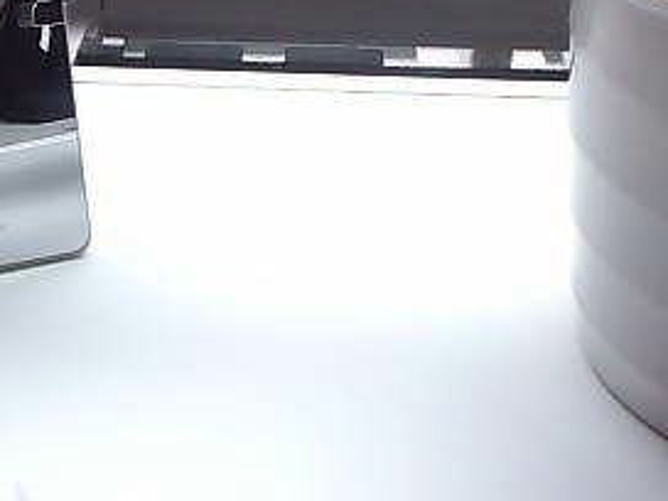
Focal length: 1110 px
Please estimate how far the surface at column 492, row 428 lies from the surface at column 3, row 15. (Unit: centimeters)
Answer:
Approx. 20 cm.
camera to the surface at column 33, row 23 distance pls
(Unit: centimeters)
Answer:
Approx. 35 cm.
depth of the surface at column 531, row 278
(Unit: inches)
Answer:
Approx. 16 in.
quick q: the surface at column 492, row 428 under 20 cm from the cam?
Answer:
Nope.
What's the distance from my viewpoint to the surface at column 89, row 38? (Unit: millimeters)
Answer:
Approx. 571 mm.
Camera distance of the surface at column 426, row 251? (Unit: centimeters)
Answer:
Approx. 41 cm.
